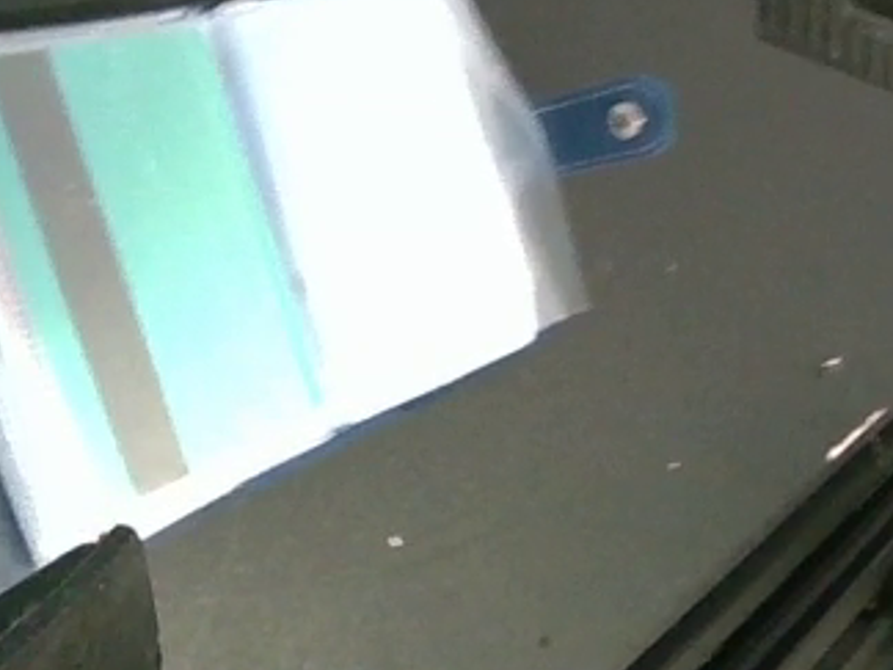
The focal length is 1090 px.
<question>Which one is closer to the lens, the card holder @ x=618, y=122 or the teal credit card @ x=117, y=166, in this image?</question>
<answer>The teal credit card.</answer>
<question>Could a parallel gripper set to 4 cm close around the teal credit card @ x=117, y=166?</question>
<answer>Nope.</answer>
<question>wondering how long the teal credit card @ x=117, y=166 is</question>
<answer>8.9 cm.</answer>
